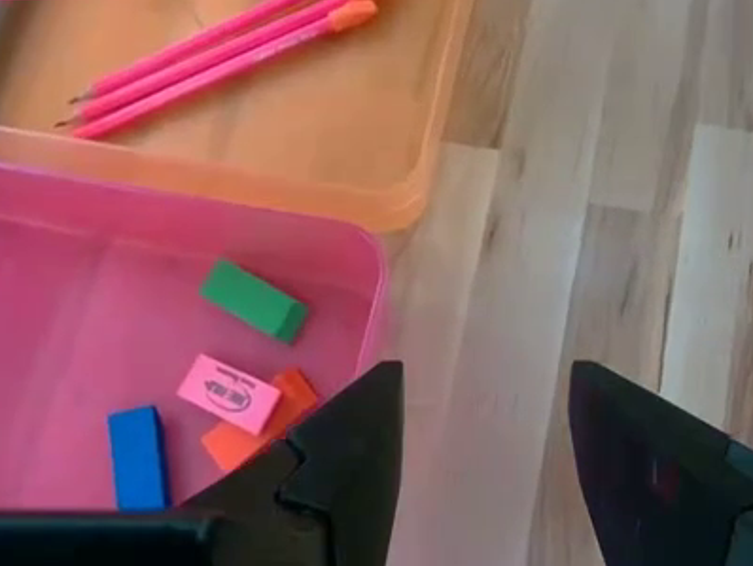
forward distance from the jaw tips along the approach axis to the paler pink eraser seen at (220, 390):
13 centimetres.
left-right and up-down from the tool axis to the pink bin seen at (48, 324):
20 centimetres to the left, 6 centimetres down.
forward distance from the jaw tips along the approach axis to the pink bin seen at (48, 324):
17 centimetres.
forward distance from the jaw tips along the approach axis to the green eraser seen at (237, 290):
16 centimetres.
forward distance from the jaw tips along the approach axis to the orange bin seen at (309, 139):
21 centimetres.
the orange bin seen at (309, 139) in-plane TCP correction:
8 centimetres to the left, 2 centimetres up.
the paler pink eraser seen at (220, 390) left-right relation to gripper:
Left.
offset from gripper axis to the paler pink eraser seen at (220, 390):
10 centimetres to the left, 8 centimetres down.
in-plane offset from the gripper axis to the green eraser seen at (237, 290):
10 centimetres to the left, 4 centimetres down.
